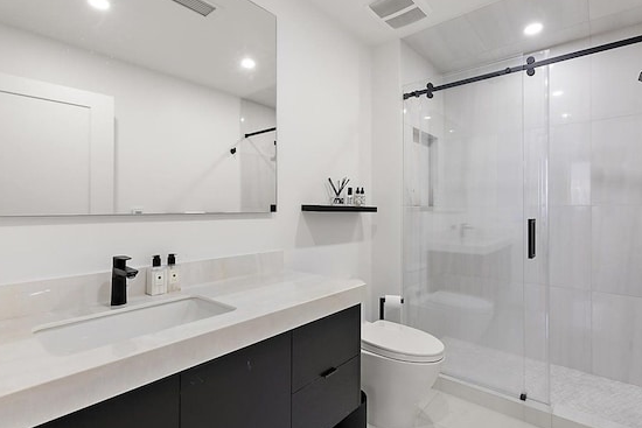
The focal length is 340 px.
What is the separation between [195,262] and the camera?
146 cm

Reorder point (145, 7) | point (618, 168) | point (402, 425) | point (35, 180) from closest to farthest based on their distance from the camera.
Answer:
point (35, 180), point (145, 7), point (402, 425), point (618, 168)

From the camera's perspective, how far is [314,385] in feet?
3.89

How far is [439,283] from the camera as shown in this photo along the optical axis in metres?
2.36

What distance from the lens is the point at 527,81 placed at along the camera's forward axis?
1989 millimetres

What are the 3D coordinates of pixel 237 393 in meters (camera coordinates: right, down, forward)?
(-0.23, 0.49, 0.94)

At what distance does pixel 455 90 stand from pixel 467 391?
1.95 meters

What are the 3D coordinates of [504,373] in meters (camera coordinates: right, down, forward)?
(1.13, 0.99, 2.09)

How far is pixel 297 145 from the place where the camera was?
1944 millimetres

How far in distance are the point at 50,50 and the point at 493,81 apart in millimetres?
2201

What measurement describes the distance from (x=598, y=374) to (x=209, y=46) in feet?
10.3

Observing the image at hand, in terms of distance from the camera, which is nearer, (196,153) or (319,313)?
(319,313)

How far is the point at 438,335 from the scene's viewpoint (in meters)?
2.35

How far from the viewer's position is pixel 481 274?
2.20 metres

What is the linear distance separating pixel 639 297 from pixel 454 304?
1182 mm

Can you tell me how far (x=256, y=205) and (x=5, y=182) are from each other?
91cm

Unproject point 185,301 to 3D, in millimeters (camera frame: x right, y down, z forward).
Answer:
(-496, 321, 1274)

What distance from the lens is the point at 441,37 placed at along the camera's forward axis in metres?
2.49

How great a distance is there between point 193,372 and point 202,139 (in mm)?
1016

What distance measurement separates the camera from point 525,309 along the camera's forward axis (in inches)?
82.4

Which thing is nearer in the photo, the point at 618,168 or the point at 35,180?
the point at 35,180

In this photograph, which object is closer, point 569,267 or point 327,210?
point 327,210

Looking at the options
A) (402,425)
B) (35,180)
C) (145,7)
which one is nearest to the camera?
(35,180)
